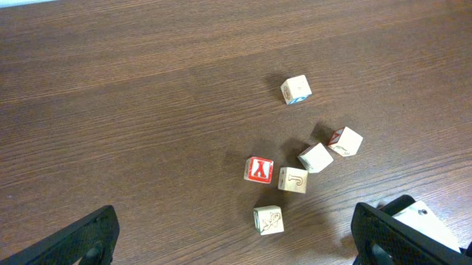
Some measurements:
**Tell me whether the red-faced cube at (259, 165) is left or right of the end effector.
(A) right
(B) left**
(A)

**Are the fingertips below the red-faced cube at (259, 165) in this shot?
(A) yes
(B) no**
(A)

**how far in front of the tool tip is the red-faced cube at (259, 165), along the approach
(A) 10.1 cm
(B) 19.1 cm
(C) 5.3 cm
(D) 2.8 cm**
(B)

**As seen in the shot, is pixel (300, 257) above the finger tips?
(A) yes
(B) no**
(B)

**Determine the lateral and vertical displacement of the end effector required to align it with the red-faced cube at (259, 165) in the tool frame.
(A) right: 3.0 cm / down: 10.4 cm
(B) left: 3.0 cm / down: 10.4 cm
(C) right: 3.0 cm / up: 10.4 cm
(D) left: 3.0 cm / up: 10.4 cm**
(A)

